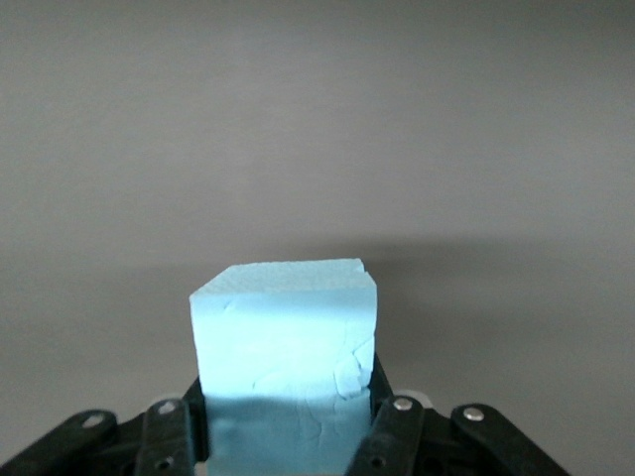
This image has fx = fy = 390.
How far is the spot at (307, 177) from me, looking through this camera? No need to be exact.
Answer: Around 29 centimeters.
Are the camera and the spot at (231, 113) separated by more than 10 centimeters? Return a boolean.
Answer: True
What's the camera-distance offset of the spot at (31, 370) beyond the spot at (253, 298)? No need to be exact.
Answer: Around 20 centimeters.
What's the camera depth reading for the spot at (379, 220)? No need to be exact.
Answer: Around 30 centimeters.
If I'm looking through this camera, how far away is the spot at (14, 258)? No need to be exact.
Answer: Around 30 centimeters.
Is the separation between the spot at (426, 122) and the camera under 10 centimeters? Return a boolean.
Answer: False
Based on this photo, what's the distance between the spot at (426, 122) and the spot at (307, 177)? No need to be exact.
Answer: Around 10 centimeters.
